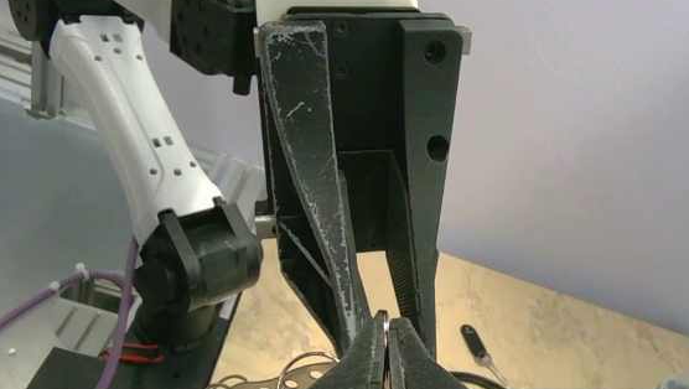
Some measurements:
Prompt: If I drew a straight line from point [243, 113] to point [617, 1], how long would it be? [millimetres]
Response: That's roughly 473 millimetres.

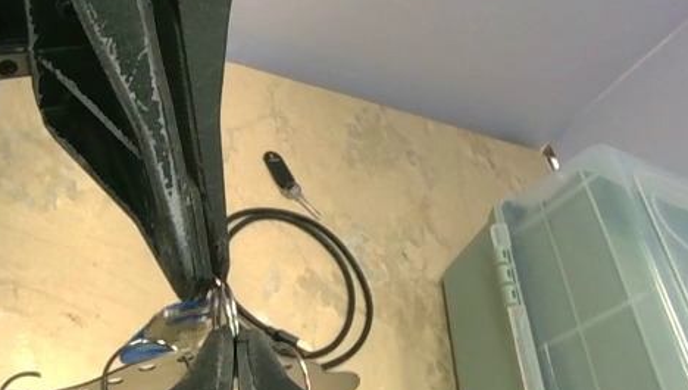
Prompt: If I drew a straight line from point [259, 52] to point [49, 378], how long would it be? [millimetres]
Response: That's roughly 452 millimetres.

